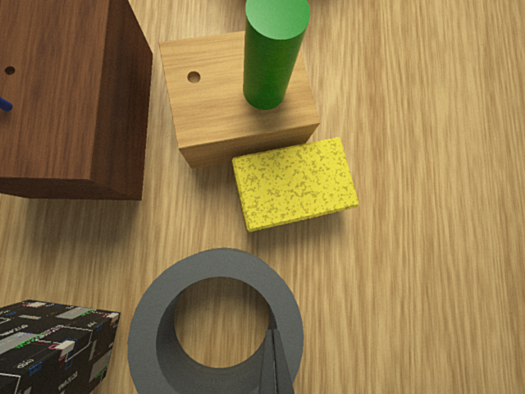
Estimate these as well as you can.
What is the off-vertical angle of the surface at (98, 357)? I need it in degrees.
0 deg
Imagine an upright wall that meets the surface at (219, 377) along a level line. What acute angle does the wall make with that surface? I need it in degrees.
0 deg
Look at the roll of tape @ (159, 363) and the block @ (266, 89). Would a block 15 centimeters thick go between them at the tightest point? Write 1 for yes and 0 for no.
0
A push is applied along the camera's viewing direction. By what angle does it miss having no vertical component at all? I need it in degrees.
80 deg
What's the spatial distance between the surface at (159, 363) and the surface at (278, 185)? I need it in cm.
14 centimeters
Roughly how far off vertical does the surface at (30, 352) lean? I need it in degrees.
0 deg
